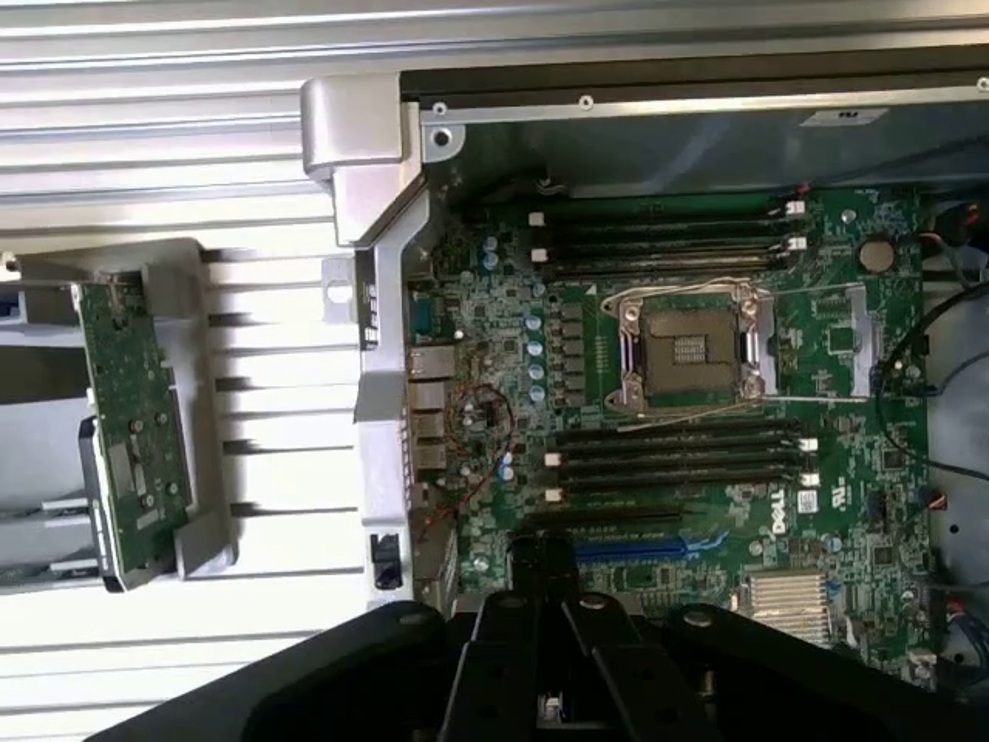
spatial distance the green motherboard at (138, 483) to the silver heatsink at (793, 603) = 37.1cm.
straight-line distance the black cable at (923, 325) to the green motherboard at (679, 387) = 13.6cm.
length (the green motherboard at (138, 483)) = 15.4cm.
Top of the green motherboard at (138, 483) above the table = 8.4cm.
